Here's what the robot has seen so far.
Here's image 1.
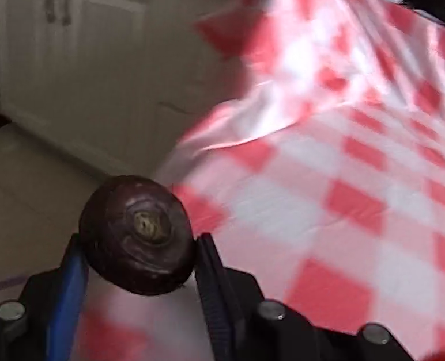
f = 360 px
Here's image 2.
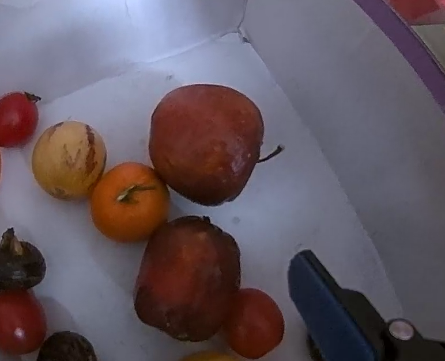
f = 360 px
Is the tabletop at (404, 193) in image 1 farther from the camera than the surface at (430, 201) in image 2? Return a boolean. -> true
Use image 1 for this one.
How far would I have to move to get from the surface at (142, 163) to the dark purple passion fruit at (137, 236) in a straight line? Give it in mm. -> 959
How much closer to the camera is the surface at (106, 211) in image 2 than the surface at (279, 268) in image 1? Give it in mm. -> 32
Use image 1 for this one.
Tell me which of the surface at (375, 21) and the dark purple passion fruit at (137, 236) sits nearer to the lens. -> dark purple passion fruit at (137, 236)
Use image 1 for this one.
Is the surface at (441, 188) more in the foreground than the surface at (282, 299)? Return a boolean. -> false
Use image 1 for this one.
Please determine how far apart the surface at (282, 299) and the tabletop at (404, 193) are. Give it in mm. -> 211
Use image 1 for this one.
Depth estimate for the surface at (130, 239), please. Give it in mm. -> 103
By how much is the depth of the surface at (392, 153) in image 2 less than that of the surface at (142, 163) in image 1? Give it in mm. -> 849
